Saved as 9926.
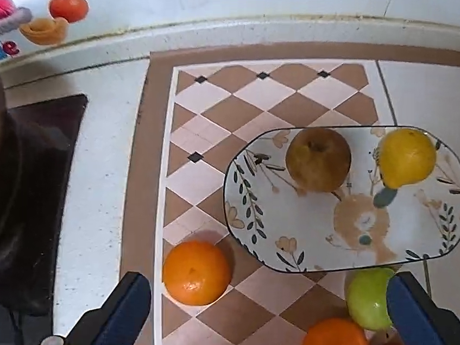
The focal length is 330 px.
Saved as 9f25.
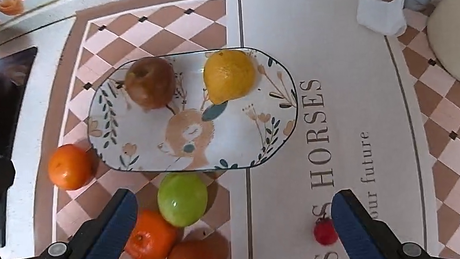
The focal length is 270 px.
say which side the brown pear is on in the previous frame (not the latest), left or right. Right
